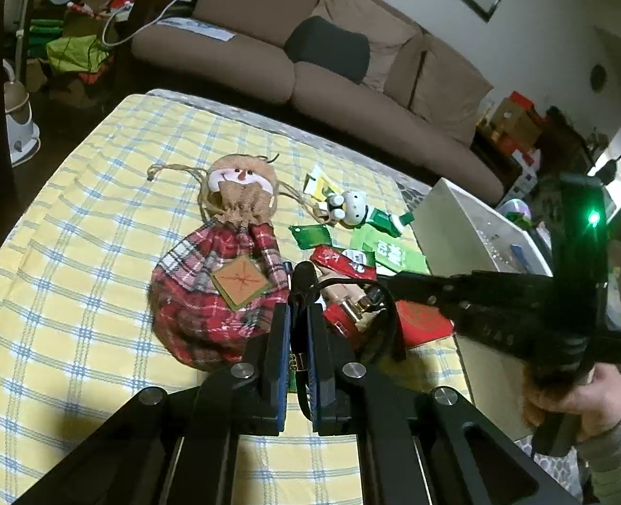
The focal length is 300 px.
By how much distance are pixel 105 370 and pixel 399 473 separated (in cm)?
20.2

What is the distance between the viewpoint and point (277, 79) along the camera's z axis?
2.908 feet

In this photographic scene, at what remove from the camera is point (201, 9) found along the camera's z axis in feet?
3.289

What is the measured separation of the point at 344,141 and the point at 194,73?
600 mm

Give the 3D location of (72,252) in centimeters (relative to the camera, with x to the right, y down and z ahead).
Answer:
(-19.8, 0.3, 18.8)

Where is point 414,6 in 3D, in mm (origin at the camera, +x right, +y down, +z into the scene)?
(643, -1432, 1214)

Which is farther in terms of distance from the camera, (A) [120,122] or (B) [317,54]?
(B) [317,54]

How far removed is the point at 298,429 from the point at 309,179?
0.322 m

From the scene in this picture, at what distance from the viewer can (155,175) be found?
29.4cm

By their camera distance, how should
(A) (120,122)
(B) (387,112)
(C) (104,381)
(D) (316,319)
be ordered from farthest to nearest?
(B) (387,112)
(A) (120,122)
(C) (104,381)
(D) (316,319)

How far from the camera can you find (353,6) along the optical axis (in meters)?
1.054

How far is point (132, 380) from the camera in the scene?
167mm

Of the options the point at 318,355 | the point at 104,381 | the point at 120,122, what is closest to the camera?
the point at 318,355

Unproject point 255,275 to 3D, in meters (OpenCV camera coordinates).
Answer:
(-0.044, 0.019, 0.237)

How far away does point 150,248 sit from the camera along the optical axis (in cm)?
23.5

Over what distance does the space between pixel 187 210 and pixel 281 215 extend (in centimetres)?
11.2

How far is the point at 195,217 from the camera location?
0.277 meters

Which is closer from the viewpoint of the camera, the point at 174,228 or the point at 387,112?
the point at 174,228

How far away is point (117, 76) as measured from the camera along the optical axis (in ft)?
2.584

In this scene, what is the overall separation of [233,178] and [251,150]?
0.139 meters

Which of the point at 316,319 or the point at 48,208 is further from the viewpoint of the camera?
the point at 48,208

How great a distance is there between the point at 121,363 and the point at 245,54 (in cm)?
102.5

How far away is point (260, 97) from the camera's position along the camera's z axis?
2.940 ft
